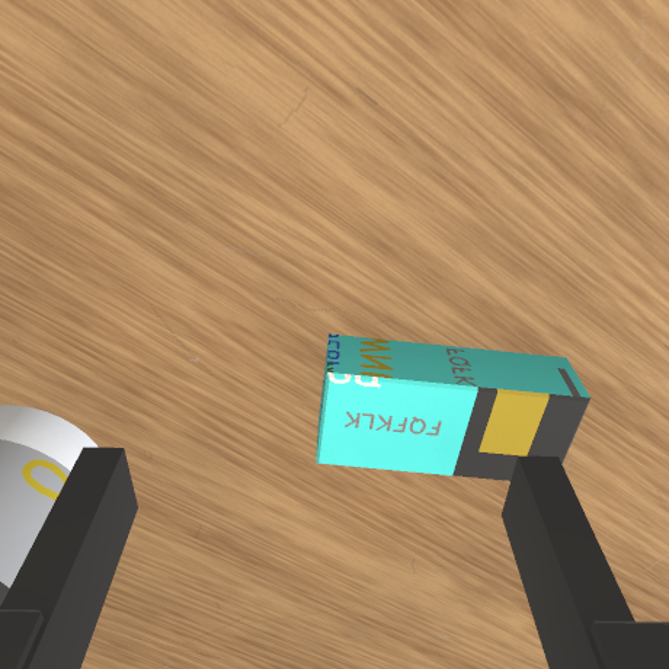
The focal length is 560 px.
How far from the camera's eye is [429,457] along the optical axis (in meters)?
0.155

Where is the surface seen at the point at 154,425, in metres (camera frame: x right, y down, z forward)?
(-0.057, 0.029, 0.177)

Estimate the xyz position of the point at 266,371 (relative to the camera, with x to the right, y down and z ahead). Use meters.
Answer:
(-0.020, 0.011, 0.165)

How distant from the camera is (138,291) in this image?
0.499 feet

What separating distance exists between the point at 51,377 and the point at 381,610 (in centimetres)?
15.3

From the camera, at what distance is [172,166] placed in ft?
0.440

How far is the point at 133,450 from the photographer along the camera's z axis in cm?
18.3

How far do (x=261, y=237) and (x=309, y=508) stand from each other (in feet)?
0.329

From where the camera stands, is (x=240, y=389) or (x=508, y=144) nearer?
(x=508, y=144)

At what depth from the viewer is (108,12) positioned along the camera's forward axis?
0.117m

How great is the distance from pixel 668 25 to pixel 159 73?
10.9 centimetres

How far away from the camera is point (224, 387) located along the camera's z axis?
0.553 ft

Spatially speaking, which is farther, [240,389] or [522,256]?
[240,389]

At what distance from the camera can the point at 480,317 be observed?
6.10 inches

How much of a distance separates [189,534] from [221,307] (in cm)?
9.6

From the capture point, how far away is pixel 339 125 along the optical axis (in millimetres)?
129
